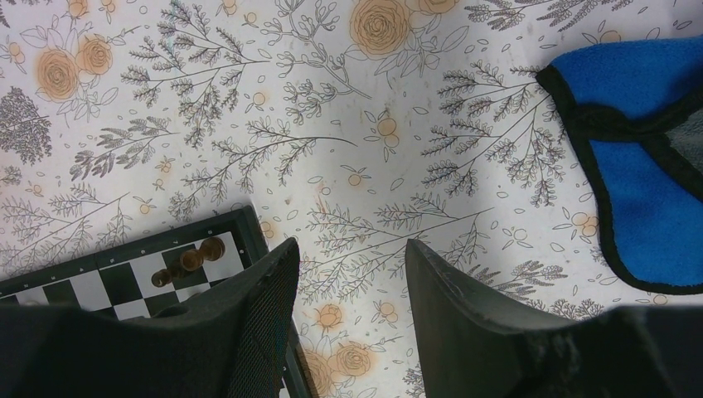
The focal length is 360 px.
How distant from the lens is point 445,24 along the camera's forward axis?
0.221m

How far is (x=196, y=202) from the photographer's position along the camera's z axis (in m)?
0.278

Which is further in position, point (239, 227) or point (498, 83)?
point (239, 227)

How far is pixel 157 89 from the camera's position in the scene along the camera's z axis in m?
0.268

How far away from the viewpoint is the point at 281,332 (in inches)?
4.44

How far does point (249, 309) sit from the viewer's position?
8.0 cm

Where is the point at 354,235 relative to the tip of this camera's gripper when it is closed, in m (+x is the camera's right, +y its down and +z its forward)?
(0.001, 0.004, 0.107)

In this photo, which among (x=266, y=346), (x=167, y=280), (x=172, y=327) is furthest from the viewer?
(x=167, y=280)

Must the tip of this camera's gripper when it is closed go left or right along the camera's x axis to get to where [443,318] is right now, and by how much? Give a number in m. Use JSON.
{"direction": "right", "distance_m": 0.022}

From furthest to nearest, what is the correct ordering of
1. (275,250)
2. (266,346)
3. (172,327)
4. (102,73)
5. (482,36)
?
(102,73) > (482,36) > (275,250) > (266,346) > (172,327)

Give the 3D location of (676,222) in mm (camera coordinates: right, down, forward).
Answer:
(177, 11, 195)

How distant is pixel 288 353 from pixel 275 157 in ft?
0.477

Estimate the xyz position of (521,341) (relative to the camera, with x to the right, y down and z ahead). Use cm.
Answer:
(2.2, 1.8, 4.7)

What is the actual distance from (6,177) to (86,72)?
12.9 centimetres

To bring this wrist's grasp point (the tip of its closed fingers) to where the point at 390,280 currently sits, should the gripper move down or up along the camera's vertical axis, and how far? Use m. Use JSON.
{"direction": "down", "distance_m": 0.037}

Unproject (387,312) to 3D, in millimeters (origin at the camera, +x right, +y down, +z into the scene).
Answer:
(24, 80, 262)

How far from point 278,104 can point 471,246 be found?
16.5cm

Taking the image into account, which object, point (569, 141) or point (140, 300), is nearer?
point (569, 141)

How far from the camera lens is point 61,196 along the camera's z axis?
303 mm

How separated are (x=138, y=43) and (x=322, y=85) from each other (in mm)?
146

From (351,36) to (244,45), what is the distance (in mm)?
77

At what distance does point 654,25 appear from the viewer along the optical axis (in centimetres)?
20.0

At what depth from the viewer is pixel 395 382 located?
0.270 m

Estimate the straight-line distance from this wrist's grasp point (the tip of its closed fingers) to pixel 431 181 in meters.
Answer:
0.109

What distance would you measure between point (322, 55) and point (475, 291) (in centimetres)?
19.9

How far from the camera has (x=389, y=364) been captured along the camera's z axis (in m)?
0.269

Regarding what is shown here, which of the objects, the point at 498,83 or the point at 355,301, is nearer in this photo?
the point at 498,83
